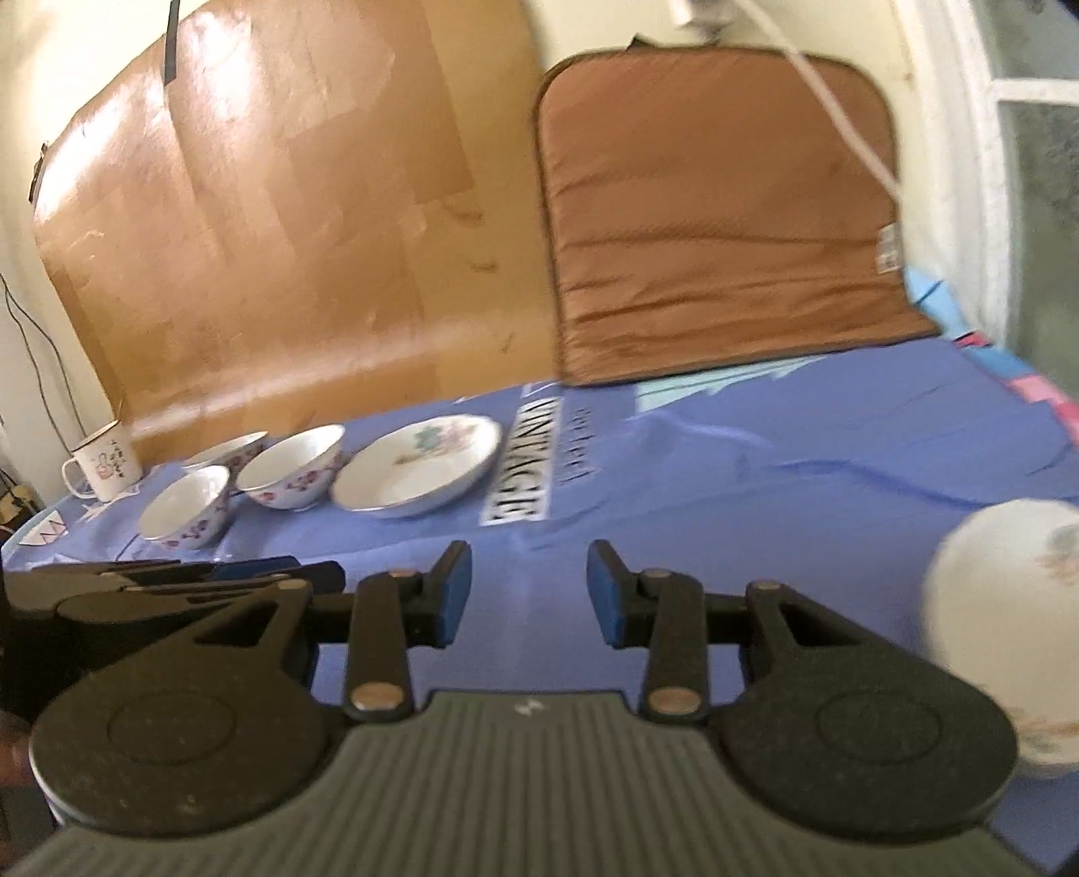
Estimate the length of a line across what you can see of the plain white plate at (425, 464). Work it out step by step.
Physical size ≈ 11.5 cm
Edges: (337, 504), (501, 431)
Apparent size = √((501 − 337)² + (504 − 431)²) = 180 px
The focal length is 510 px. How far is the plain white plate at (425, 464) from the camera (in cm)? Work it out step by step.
Distance = focal length × physical size / apparent size = 510 × 11.5 / 180 = 32.6 cm
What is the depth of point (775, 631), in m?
0.069
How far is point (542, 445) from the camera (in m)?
0.341
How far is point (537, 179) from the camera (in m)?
0.427
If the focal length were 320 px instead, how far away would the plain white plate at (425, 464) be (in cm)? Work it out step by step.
Distance = focal length × physical size / apparent size = 320 × 11.5 / 180 = 20.4 cm
